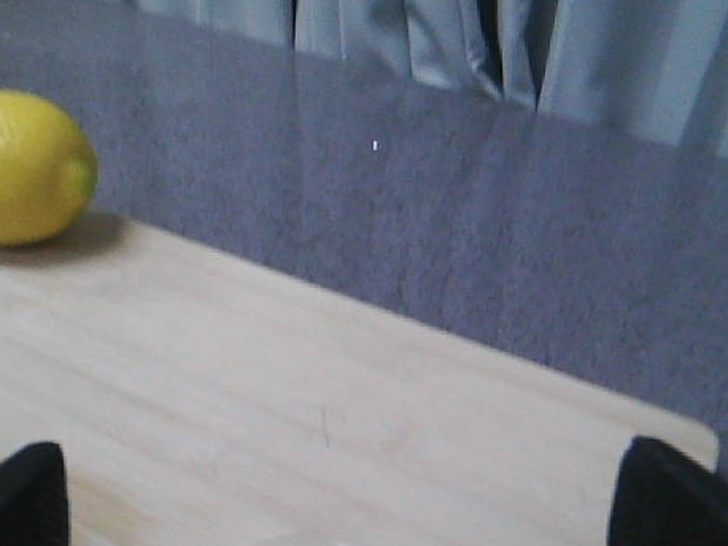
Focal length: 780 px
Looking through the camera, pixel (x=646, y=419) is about 0.287 metres away.
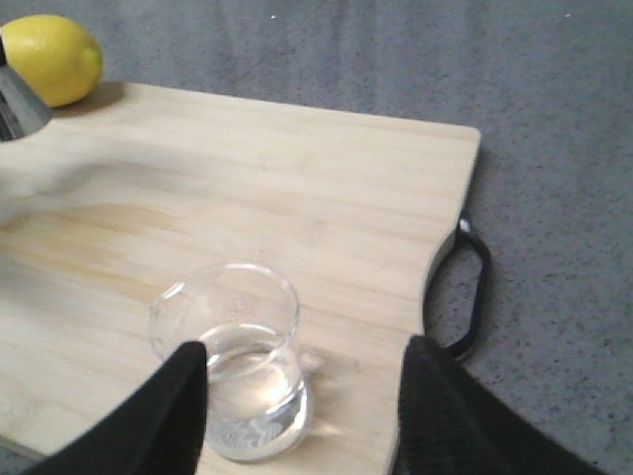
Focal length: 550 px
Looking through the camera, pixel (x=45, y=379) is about 0.240 metres away.
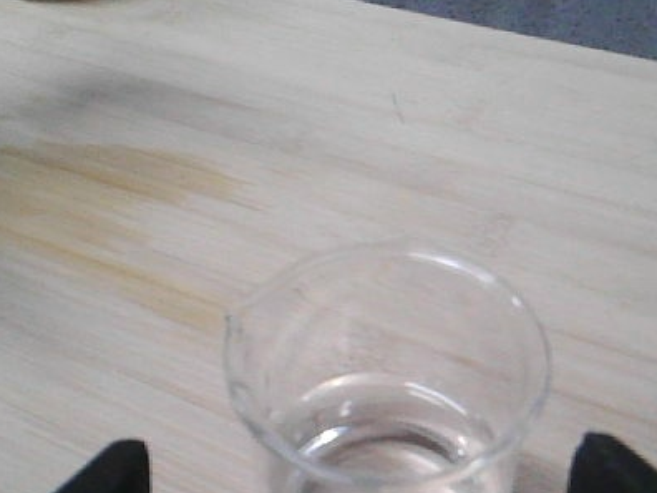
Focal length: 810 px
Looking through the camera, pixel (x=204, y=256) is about 0.234 metres away.
